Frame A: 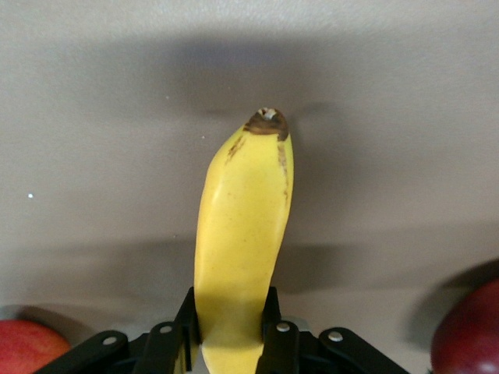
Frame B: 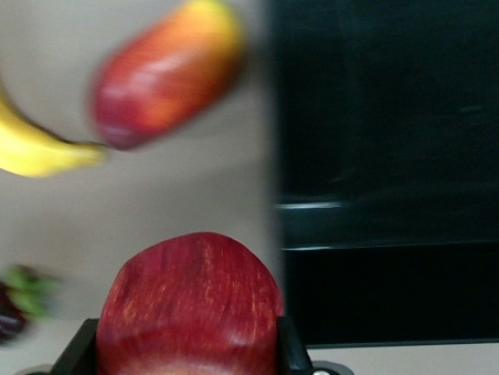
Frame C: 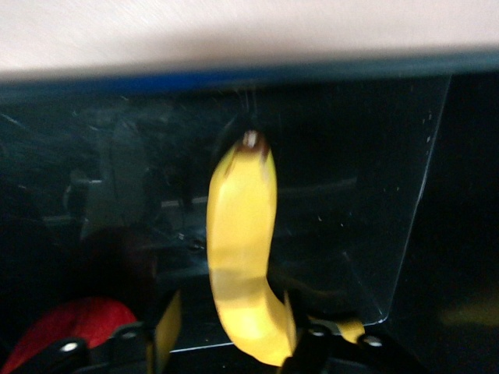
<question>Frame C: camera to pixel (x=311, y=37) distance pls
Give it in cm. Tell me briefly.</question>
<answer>That's 14.4 cm.</answer>
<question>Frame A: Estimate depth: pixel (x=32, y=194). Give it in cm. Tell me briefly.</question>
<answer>Looks like 14.8 cm.</answer>
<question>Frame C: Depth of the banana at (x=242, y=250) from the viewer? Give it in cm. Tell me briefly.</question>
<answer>The camera is 16.9 cm from the banana at (x=242, y=250).</answer>
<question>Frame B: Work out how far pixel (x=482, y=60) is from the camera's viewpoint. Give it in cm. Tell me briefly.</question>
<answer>About 30.7 cm.</answer>
